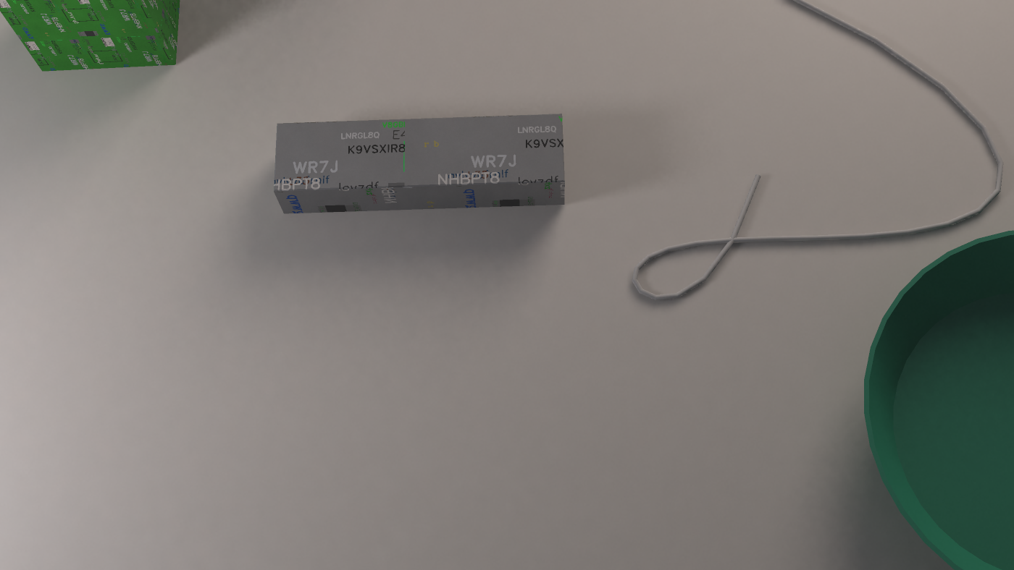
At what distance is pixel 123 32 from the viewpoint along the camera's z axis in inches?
35.61

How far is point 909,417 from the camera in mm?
831

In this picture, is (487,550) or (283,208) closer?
(487,550)

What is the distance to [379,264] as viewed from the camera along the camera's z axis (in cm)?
88.5

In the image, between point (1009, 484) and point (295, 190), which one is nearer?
point (1009, 484)

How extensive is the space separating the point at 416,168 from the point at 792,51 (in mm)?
282

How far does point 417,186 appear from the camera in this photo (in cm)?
86.5

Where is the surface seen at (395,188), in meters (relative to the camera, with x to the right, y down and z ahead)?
(-0.072, -0.063, 0.867)

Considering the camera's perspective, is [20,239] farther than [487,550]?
Yes

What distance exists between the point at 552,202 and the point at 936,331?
10.31 inches

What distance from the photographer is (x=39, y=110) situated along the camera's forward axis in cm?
93.7

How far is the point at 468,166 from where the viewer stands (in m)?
0.869

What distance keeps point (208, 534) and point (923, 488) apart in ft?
1.445

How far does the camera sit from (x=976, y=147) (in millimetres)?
902

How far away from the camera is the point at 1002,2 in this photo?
3.092 ft

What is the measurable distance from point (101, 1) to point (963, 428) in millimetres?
615

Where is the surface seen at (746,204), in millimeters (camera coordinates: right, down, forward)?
(160, -54, 888)

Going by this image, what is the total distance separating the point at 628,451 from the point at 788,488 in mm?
101

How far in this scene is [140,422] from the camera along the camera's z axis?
851 millimetres

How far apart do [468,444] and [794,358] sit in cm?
21.6

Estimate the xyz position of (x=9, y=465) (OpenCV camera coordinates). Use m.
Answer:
(-0.315, 0.115, 0.844)
